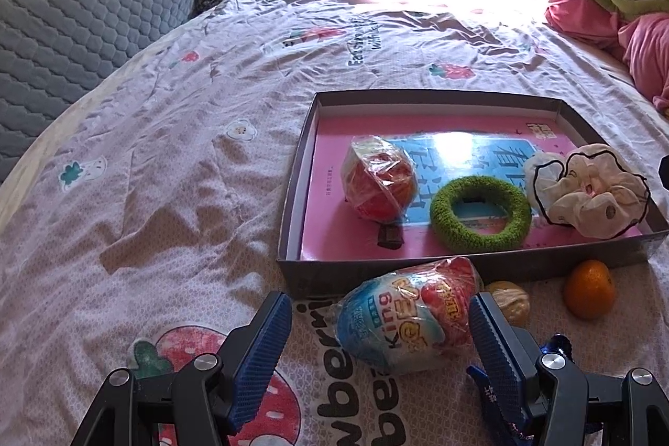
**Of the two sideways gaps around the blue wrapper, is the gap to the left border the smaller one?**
No

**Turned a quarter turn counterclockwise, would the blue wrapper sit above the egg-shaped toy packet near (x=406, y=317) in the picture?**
Yes

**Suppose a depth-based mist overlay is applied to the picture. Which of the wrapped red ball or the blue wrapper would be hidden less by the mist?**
The blue wrapper

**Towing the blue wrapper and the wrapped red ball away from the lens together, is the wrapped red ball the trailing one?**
No

